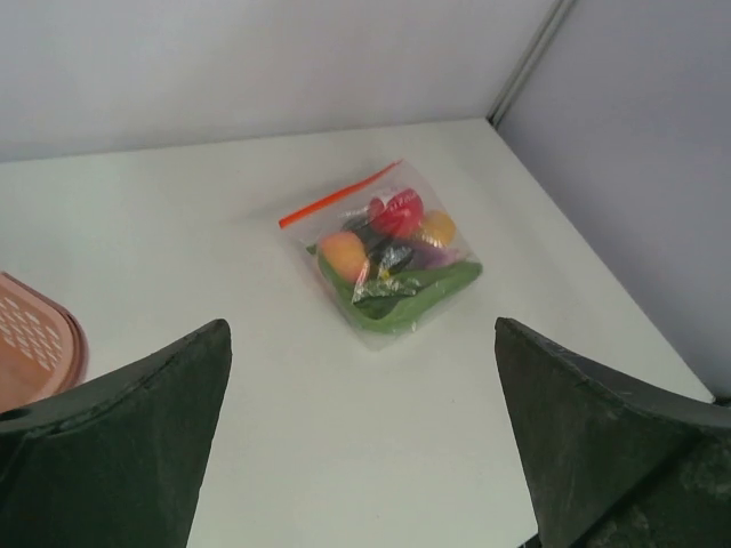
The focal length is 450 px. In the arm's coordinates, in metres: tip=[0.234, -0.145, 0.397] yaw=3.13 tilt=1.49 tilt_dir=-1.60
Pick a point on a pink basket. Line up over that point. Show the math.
Pink basket: pixel (43, 351)
Spot straight below the gripper: (263, 503)
Offset right in the image: about -0.225 m
Offset up in the image: about 0.111 m
Image right, in the arm's axes = (cos(yaw), sin(yaw)) = (cos(3.13), sin(3.13)) = (-1.000, 0.012)
Image up, in the arm's axes = (-sin(yaw), cos(yaw)) = (-0.012, -1.000)
Move = offset right * image right + offset up * image up = -0.225 * (-1.000, 0.012) + 0.111 * (-0.012, -1.000) = (0.224, -0.114) m
New position = tip + move = (0.234, -0.145) + (0.224, -0.114) = (0.458, -0.259) m
Length of the move = sqrt(0.224^2 + (-0.114)^2) = 0.251 m
Lined up before moving (within 0.02 m)? 0.251 >= 0.02, so no
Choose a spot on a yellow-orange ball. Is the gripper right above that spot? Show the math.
Yellow-orange ball: pixel (340, 248)
Spot straight below the gripper: (263, 503)
Offset right in the image: about 0.057 m
Offset up in the image: about 0.293 m
Image right, in the arm's axes = (cos(yaw), sin(yaw)) = (cos(3.13), sin(3.13)) = (-1.000, 0.012)
Image up, in the arm's axes = (-sin(yaw), cos(yaw)) = (-0.012, -1.000)
Move = offset right * image right + offset up * image up = 0.057 * (-1.000, 0.012) + 0.293 * (-0.012, -1.000) = (-0.061, -0.292) m
New position = tip + move = (0.234, -0.145) + (-0.061, -0.292) = (0.173, -0.437) m
Length of the move = sqrt((-0.061)^2 + (-0.292)^2) = 0.298 m
Lined up (within 0.02 m)? 0.298 >= 0.02, so no
